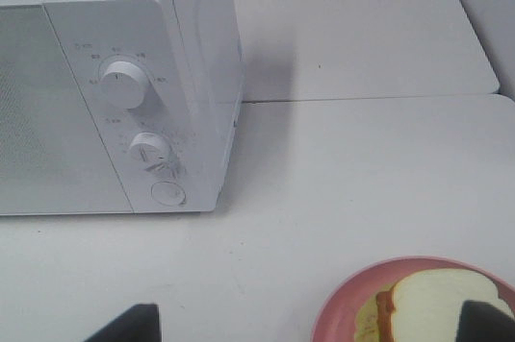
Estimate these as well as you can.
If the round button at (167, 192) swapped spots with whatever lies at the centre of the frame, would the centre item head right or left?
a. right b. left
b
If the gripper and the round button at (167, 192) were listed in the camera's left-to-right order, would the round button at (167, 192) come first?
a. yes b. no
a
